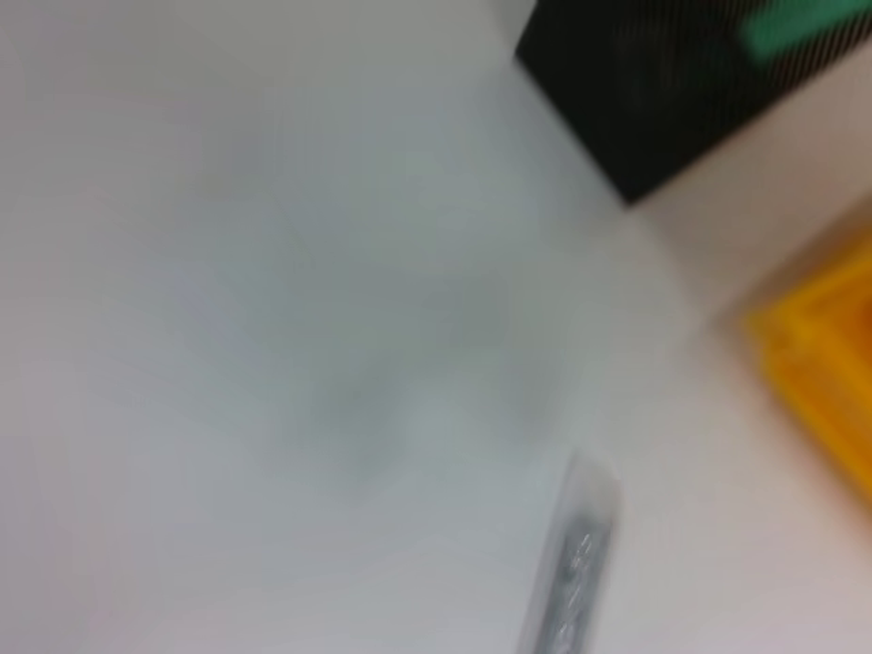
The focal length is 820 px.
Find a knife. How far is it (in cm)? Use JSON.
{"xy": [572, 574], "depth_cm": 27.8}
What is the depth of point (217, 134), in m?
0.28
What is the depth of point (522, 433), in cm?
28.1
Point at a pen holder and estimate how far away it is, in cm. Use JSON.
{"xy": [668, 82], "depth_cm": 22.4}
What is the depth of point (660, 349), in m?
0.29
